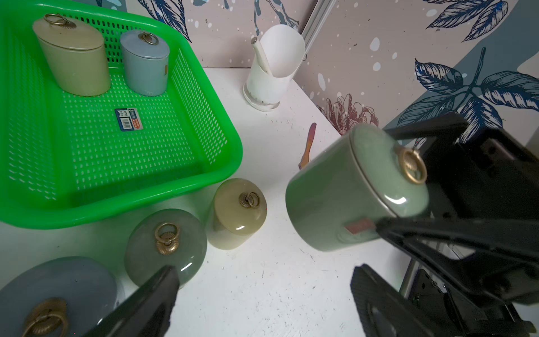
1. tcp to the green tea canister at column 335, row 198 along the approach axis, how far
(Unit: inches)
Ignoring sideways offset, the green tea canister at column 335, row 198 is ahead of the fingertips along the gripper's axis by 1.8 inches.
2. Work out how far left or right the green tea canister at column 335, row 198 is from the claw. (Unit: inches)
In the left-right direction, the green tea canister at column 335, row 198 is displaced from the claw by 1.9 inches to the right.
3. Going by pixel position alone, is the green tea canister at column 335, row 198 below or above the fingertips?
The green tea canister at column 335, row 198 appears above the fingertips in the photo.
